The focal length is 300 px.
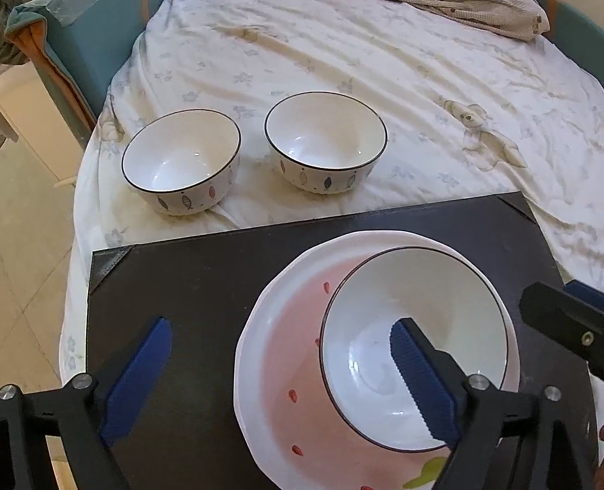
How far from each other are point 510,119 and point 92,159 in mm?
587

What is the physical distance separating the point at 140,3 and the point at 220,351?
0.75 meters

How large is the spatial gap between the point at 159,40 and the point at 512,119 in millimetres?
632

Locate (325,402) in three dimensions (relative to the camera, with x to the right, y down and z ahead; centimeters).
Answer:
(1.7, 10.3, 17.7)

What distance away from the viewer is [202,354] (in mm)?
207

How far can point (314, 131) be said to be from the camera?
1.024 feet

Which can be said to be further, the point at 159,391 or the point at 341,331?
the point at 159,391

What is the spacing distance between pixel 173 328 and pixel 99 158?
23.9 centimetres

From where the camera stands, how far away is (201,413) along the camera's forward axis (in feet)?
0.61

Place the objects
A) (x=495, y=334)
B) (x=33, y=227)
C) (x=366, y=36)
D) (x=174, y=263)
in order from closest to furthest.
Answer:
(x=495, y=334)
(x=174, y=263)
(x=366, y=36)
(x=33, y=227)

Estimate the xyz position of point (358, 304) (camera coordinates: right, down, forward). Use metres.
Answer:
(0.031, 0.032, 0.158)

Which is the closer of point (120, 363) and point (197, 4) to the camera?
point (120, 363)

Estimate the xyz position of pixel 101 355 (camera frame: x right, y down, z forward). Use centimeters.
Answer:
(-16.7, 9.5, 19.8)

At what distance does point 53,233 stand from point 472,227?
115.1 centimetres

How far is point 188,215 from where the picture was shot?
0.874 ft

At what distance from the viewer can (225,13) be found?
1.700ft

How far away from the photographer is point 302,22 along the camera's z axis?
0.48 m

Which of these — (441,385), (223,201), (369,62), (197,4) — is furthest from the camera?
(197,4)

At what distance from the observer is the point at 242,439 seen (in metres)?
0.18

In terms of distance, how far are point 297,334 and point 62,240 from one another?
38.53 inches

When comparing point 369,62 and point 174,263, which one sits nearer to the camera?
point 174,263

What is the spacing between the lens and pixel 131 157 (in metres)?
0.24

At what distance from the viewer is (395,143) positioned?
0.32 metres
